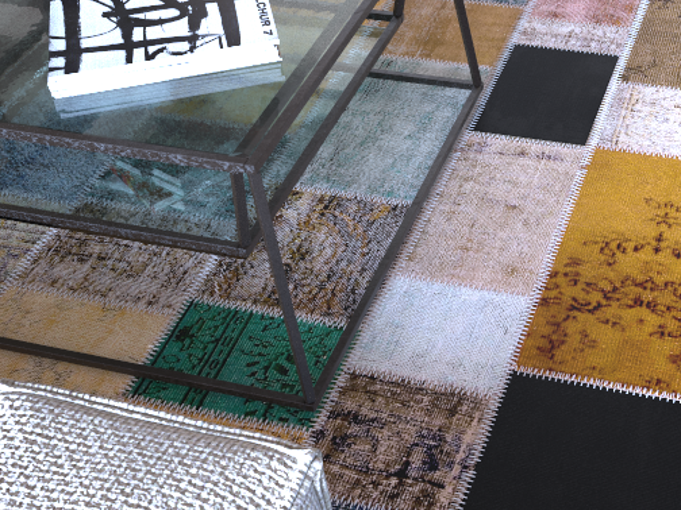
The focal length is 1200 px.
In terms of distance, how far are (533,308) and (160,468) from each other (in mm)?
1084

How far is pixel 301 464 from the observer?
31.3 inches

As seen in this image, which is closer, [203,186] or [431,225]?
[203,186]

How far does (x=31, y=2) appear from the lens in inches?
73.2

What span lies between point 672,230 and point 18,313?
41.2 inches

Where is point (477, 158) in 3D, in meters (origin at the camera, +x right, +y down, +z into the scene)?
(0.24, -0.17, 2.11)

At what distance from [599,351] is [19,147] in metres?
0.96

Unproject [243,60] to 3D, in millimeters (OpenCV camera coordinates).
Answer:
(-129, -263, 1643)

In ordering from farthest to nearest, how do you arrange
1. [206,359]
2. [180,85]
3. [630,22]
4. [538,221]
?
[630,22] → [538,221] → [206,359] → [180,85]

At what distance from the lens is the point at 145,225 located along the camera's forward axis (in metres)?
1.75

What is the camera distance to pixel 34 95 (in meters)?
1.65

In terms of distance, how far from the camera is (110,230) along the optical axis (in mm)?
1724

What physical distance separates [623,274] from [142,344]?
2.44ft

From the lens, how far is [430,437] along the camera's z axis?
5.35ft

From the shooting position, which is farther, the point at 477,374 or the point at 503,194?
the point at 503,194

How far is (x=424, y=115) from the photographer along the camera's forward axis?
223 centimetres

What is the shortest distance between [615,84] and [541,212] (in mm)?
414

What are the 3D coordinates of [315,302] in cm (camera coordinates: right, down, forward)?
(-4, 7, 187)

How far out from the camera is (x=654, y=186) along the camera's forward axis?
1991 mm

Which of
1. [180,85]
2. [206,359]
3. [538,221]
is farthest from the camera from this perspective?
[538,221]

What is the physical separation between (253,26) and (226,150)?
25cm

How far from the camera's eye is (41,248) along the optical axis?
6.72 feet

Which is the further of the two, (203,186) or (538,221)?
(538,221)
